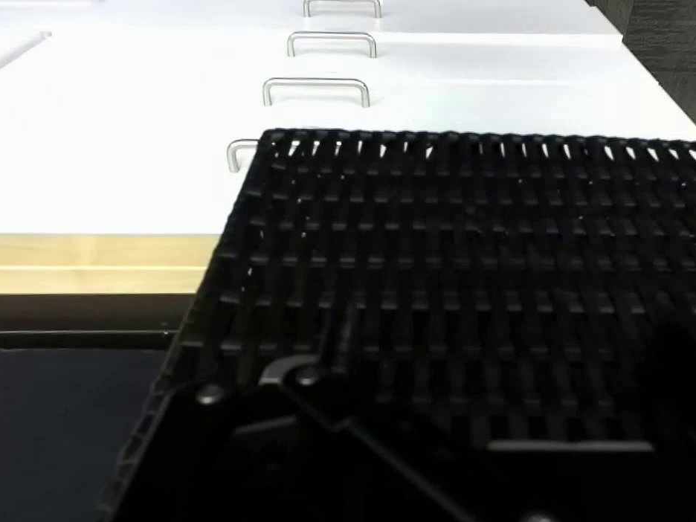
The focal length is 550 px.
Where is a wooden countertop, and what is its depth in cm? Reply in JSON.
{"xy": [76, 261], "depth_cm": 38.5}
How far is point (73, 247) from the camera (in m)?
0.382
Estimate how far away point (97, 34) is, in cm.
73.4
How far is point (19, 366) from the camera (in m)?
0.359
